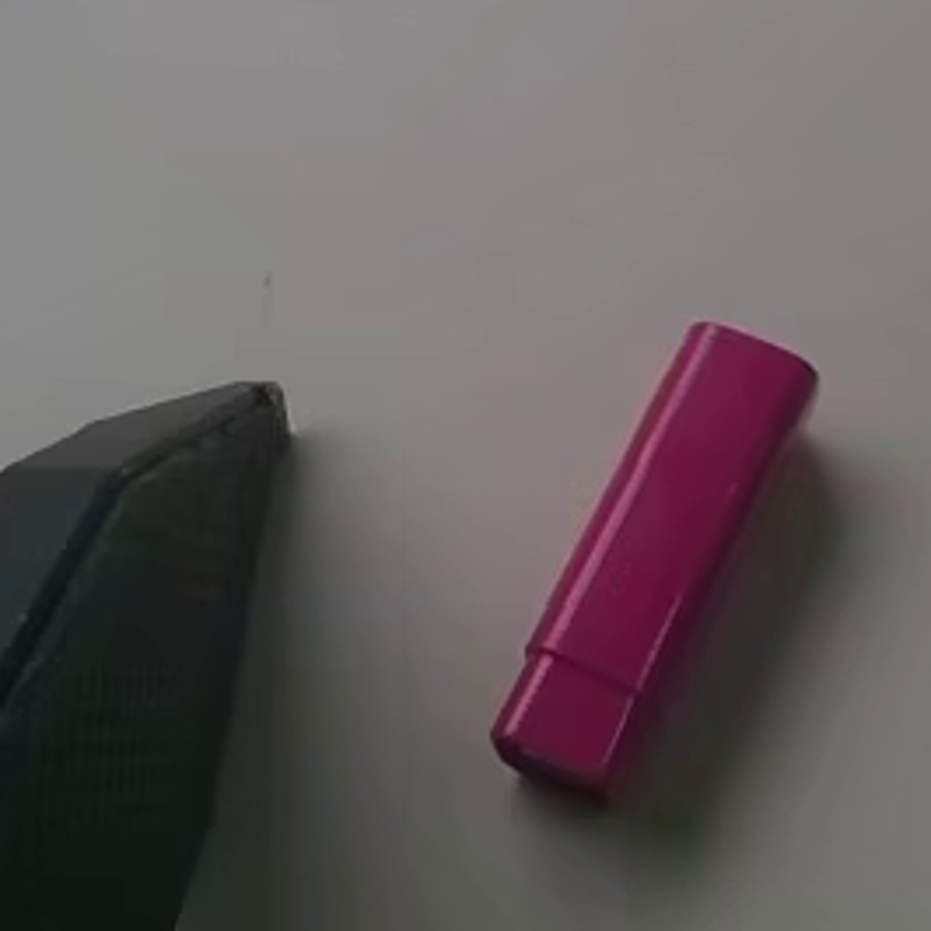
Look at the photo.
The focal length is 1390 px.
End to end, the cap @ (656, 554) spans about 1.3 inches.
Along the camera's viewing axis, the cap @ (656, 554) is 3.4 inches out.
